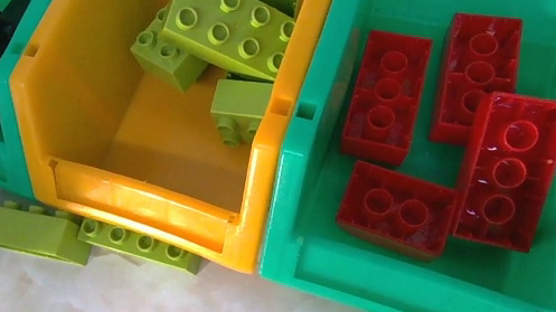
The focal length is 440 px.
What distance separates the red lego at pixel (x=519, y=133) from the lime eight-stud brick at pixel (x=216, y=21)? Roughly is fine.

Approx. 14 cm.

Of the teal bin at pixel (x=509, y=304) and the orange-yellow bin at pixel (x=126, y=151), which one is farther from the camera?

The orange-yellow bin.

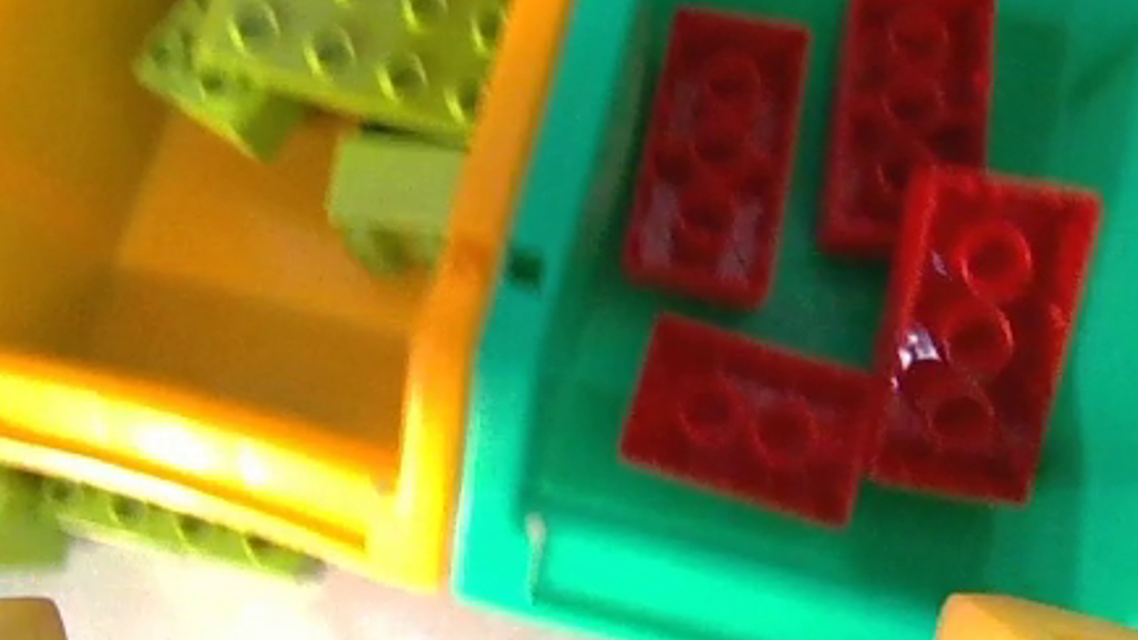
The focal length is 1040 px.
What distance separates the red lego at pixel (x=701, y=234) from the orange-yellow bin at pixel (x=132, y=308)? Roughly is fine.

Approx. 14 cm.

